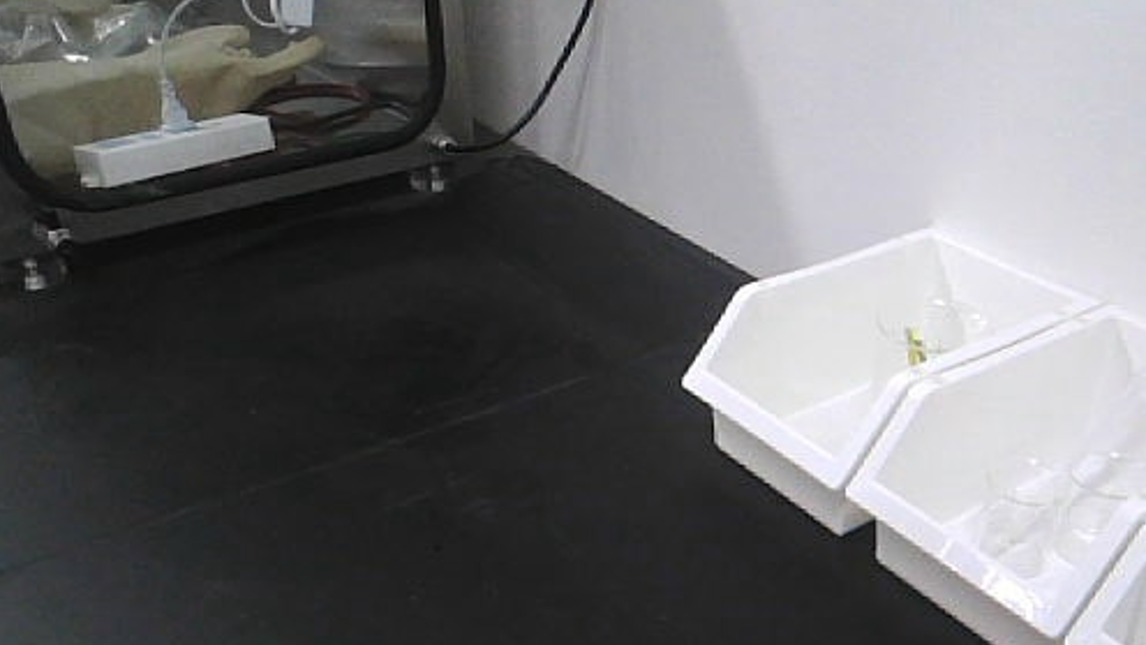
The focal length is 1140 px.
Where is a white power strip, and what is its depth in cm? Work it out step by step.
Pixel: (174, 146)
Edge pixels: (79, 170), (271, 131)
Apparent size = √((271 − 79)² + (170 − 131)²) = 196 px
True size ≈ 17.1 cm
Depth = focal length × true size / apparent size = 1140 × 17.1 / 196 = 99.5 cm
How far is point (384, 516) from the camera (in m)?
0.72
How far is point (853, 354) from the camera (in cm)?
83.2
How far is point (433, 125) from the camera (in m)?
1.12
